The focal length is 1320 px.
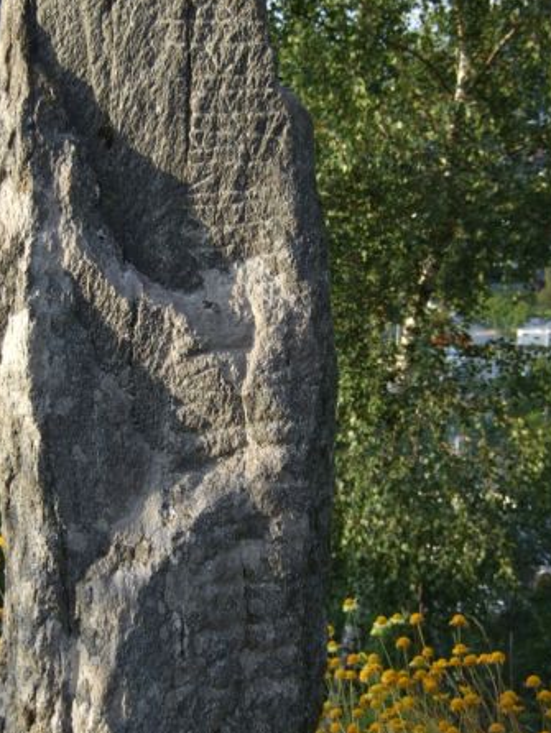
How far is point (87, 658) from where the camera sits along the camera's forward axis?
3.24 m

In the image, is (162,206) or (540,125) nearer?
(162,206)

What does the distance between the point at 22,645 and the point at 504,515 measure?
533 cm

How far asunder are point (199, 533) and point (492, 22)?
6.17 metres

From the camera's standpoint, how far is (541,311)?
37.5 feet

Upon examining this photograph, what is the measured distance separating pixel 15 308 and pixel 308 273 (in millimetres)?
741

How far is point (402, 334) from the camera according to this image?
340 inches

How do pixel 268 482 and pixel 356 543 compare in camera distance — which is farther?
pixel 356 543

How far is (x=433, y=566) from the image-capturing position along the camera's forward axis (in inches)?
330

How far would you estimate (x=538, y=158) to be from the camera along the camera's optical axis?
8.46 meters

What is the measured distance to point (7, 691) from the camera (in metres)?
3.41

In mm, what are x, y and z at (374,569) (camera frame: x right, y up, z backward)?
(629, -1297, -8498)

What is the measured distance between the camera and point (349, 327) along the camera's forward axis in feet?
28.2

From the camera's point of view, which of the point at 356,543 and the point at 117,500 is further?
the point at 356,543

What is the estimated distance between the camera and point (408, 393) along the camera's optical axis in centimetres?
834

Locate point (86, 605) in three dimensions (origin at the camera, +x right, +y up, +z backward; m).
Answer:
(-0.47, -0.59, -3.25)

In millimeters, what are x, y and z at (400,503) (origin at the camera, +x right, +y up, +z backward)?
(761, -837, -8110)

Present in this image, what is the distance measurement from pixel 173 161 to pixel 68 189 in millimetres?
284

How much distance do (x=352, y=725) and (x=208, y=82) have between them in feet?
7.31

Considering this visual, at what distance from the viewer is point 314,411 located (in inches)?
131

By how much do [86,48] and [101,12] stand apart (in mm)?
99
